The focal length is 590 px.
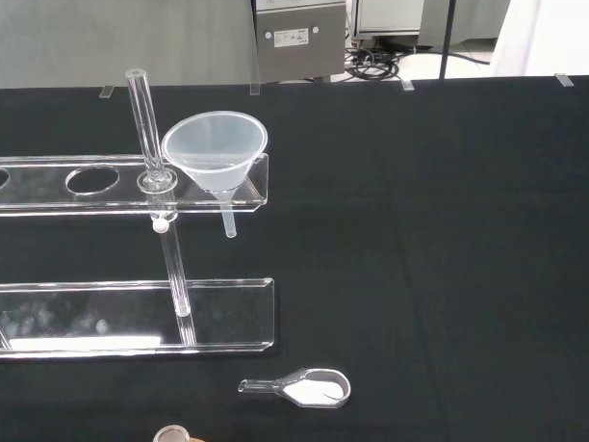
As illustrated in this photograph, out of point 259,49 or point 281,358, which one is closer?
point 281,358

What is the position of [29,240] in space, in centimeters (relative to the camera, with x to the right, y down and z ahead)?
(-32.9, 2.4, 73.5)

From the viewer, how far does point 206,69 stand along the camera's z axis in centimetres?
180.2

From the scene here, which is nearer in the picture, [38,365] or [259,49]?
[38,365]

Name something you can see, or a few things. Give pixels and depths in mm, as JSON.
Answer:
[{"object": "funnel", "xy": [216, 154], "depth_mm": 520}, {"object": "stand", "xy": [97, 180], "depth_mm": 541}]

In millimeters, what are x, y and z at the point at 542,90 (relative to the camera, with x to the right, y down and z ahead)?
(432, -229, 1036)

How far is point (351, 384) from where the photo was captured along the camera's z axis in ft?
1.891

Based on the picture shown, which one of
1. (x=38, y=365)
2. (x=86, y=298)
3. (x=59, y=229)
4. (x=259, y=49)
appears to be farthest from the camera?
(x=259, y=49)

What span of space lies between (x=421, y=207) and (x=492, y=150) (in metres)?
0.187

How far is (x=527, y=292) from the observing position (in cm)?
67.1

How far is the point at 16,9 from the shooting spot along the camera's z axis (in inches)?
63.71

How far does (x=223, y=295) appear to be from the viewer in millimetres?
666

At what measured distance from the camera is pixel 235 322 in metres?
0.635

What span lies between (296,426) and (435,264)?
0.269m

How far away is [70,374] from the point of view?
58.6 cm

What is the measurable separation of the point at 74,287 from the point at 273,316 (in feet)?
0.763

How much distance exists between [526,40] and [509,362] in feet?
3.810

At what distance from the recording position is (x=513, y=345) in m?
0.614
